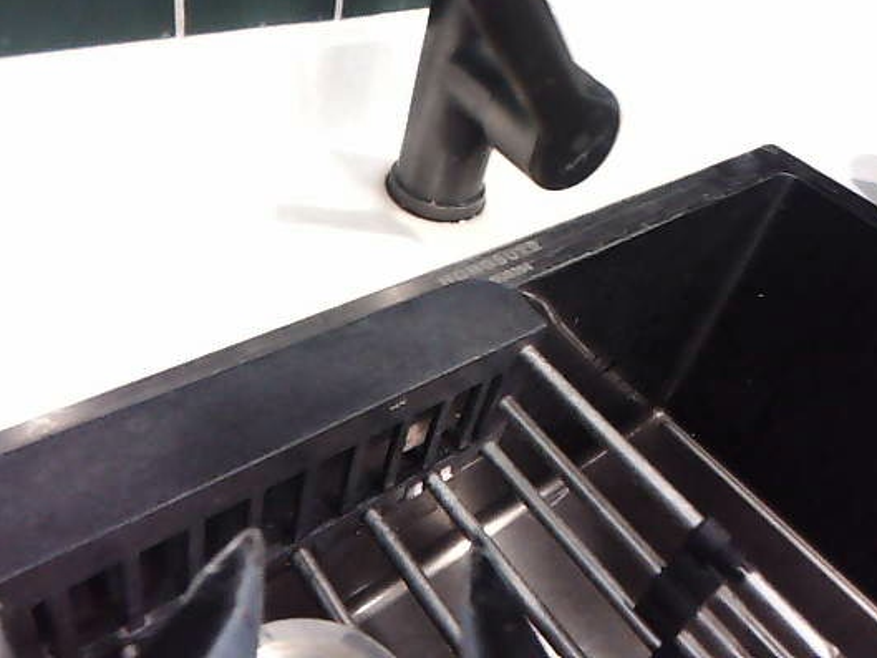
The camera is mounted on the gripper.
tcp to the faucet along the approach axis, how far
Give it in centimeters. 19.1 cm.
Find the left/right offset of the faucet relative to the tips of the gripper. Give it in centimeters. 3.6 cm right.
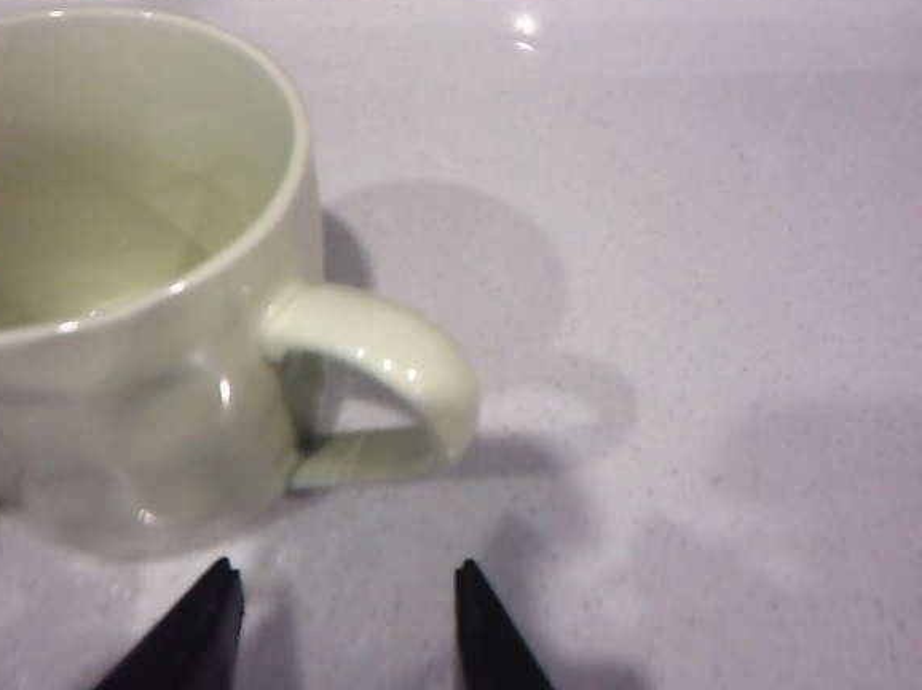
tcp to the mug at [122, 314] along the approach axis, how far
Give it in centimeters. 2.4 cm.
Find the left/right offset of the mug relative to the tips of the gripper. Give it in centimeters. 3.4 cm left.
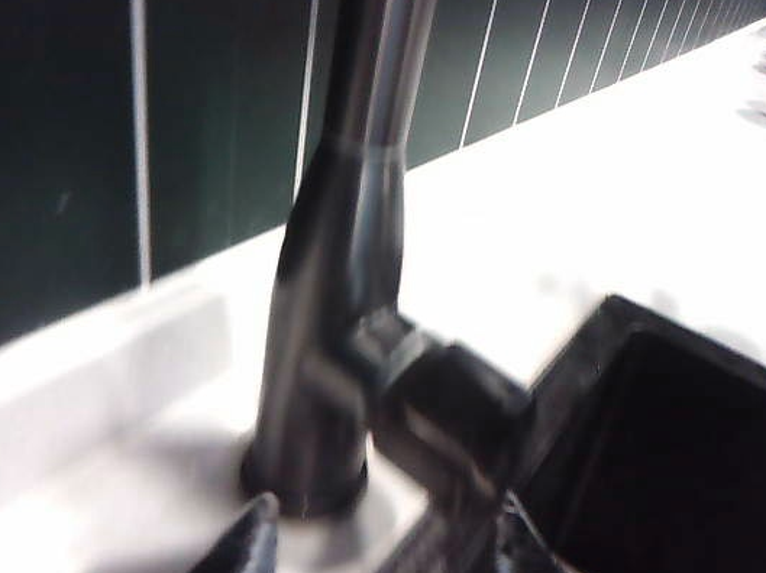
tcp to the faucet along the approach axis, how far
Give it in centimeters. 9.1 cm.
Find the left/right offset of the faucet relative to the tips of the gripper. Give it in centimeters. 2.1 cm left.
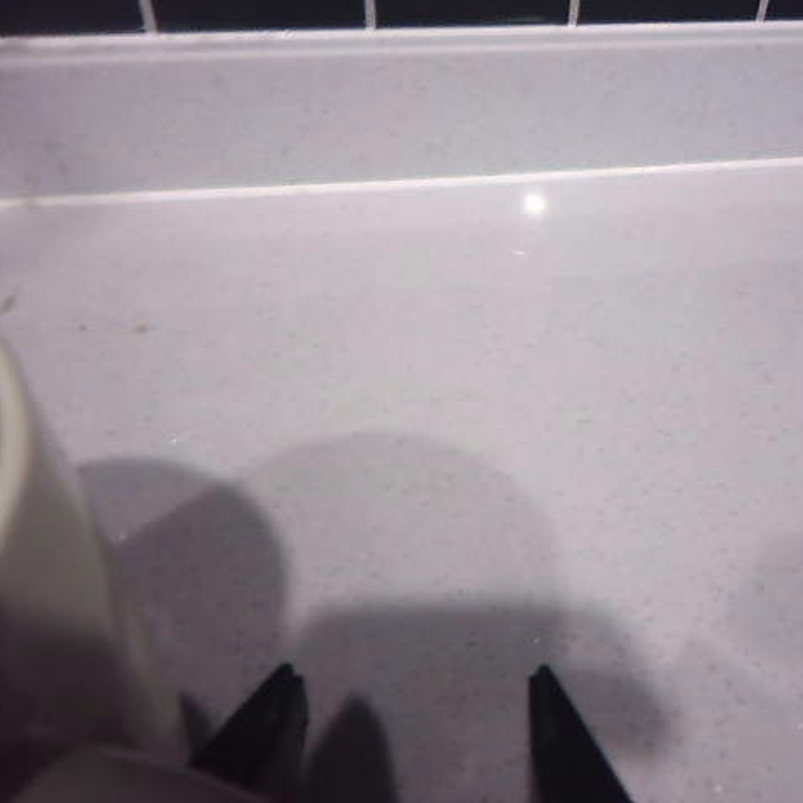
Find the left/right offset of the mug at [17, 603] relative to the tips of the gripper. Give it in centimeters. 3.8 cm left.
